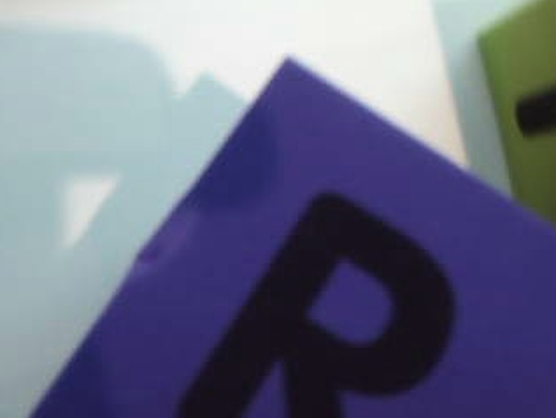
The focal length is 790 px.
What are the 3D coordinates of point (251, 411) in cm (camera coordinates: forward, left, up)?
(8.4, 0.3, -2.0)

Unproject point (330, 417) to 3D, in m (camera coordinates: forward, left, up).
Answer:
(0.084, -0.005, -0.021)

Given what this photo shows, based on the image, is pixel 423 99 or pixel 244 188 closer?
pixel 244 188

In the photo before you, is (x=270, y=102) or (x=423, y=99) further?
(x=423, y=99)

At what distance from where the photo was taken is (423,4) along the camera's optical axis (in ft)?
0.48

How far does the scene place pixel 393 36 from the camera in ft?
0.47

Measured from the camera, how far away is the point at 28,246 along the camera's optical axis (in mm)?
140

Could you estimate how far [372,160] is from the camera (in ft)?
0.28

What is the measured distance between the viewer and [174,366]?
0.08 meters

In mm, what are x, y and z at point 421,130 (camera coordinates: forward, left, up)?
(145, -27, 14)

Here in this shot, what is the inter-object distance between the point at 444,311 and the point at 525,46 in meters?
0.06

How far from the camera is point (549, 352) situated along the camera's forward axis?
3.31 inches

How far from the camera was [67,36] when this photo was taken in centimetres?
14.1

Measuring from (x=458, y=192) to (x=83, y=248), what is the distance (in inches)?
3.04

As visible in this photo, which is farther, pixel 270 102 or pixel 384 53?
pixel 384 53

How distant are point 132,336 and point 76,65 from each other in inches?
2.80

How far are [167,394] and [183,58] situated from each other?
74 millimetres

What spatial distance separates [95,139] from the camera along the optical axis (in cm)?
14.1

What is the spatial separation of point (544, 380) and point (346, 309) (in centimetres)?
2.2

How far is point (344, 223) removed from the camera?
8.4 centimetres

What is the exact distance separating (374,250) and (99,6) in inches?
3.20
